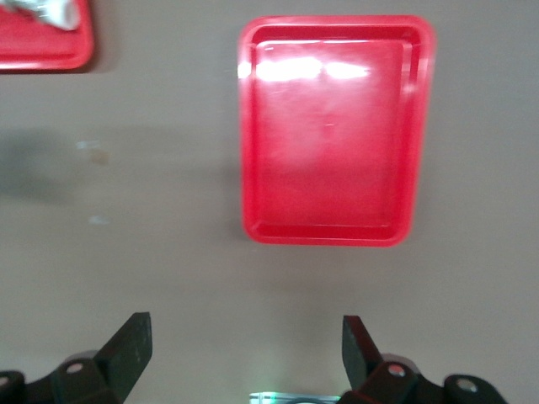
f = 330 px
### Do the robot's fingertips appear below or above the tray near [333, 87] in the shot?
below

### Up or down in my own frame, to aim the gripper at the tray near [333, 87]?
up

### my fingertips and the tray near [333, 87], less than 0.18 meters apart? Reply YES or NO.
NO

